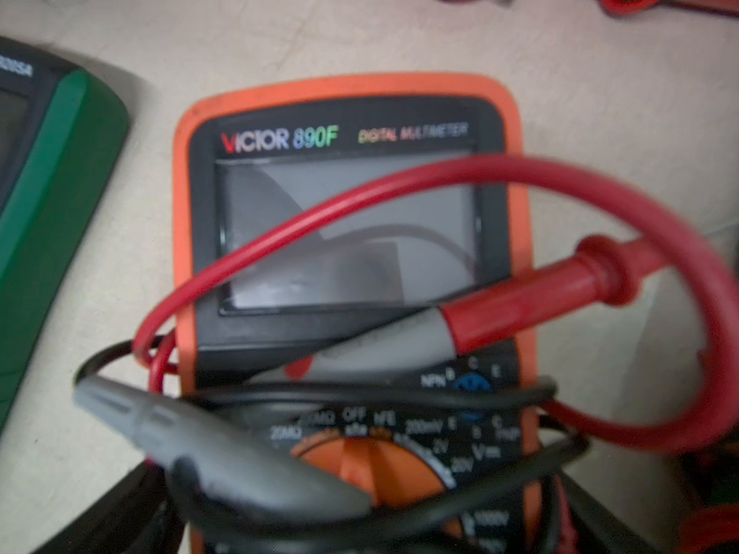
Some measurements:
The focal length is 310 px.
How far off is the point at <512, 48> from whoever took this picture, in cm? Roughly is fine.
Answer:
Around 12 centimeters.
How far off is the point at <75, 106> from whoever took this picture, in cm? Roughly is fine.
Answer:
Around 10 centimeters.
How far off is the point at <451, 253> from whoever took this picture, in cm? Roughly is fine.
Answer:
Around 7 centimeters.
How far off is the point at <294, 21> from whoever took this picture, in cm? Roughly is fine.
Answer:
Around 12 centimeters.
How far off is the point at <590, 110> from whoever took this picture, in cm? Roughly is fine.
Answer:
Around 11 centimeters.
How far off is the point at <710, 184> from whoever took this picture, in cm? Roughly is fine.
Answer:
Around 11 centimeters.
